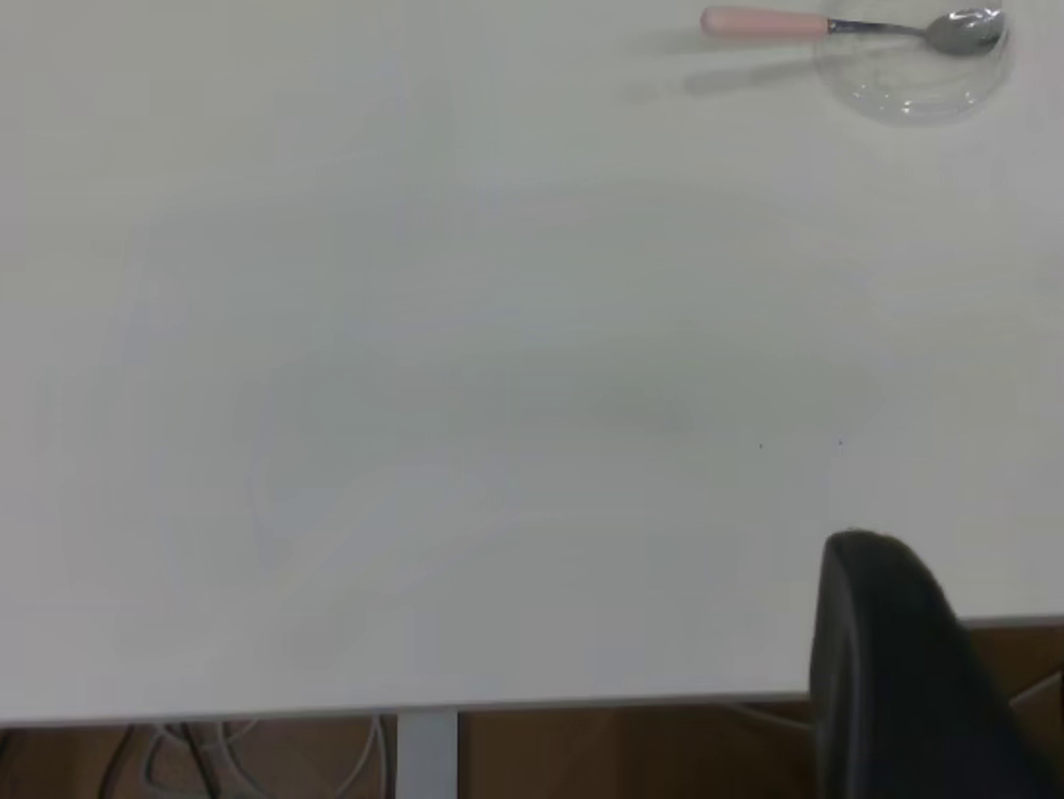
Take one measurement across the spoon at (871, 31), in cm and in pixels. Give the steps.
Real size ≈ 13.8 cm
Endpoints: (704, 31), (1004, 31)
Apparent size = 1004 − 704 = 300 px
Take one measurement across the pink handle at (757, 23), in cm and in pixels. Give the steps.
Real size ≈ 5.8 cm
Endpoints: (702, 21), (826, 26)
Apparent size = √((826 − 702)² + (26 − 21)²) = 124 px
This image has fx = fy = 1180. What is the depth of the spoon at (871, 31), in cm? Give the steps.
Depth = focal length × real size / apparent size = 1180 × 13.8 / 300 = 54.3 cm
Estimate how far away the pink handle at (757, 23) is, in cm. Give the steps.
Depth = focal length × real size / apparent size = 1180 × 5.8 / 124 = 55.2 cm
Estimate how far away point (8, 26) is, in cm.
61.3
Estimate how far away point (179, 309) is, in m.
0.54
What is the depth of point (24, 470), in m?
0.51
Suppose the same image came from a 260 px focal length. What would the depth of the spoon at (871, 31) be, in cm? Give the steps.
Depth = focal length × real size / apparent size = 260 × 13.8 / 300 = 12.0 cm
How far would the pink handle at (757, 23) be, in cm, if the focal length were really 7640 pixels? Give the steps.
Depth = focal length × real size / apparent size = 7640 × 5.8 / 124 = 357.4 cm
